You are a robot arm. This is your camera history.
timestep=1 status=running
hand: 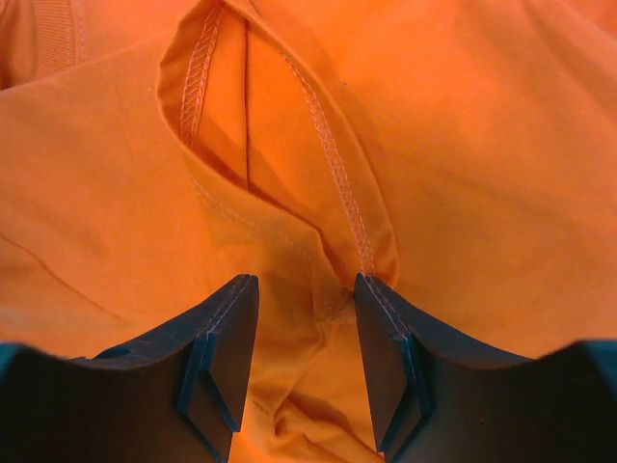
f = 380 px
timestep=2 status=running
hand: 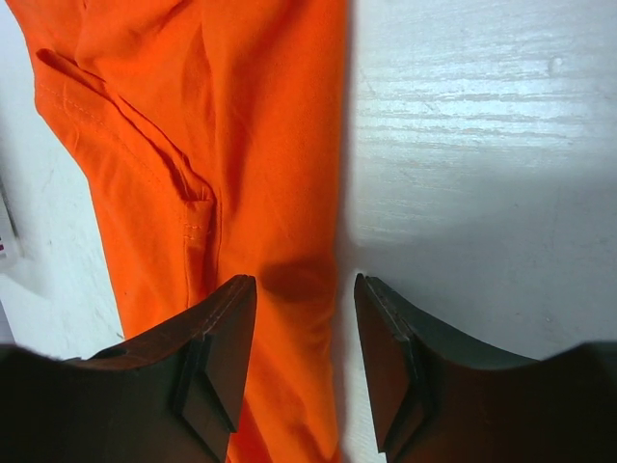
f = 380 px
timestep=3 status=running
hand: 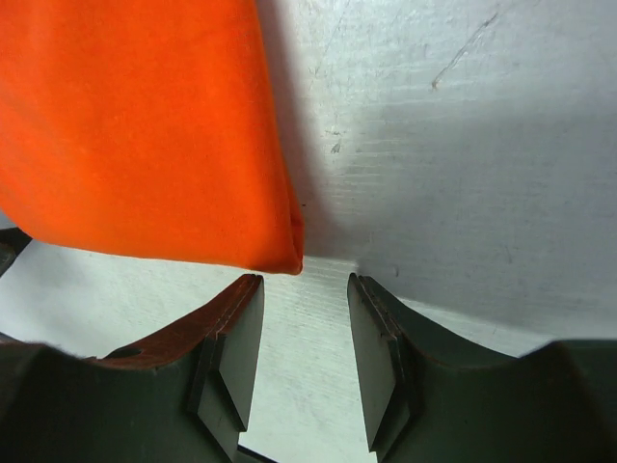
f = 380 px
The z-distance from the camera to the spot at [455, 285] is 5 in.
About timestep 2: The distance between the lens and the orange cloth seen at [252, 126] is 6 in.
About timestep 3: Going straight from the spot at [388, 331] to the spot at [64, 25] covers 6 in.
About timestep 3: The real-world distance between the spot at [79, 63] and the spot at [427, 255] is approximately 5 in.
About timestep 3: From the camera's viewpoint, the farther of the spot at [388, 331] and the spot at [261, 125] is the spot at [261, 125].
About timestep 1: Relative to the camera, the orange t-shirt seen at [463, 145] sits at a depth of 6 in.
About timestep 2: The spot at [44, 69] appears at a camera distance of 8 in.
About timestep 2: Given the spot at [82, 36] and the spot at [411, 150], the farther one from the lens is the spot at [82, 36].
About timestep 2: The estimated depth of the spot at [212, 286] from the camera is 8 in.
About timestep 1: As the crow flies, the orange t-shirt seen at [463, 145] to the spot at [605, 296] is 3 in.
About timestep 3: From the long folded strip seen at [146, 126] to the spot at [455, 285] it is 5 in.
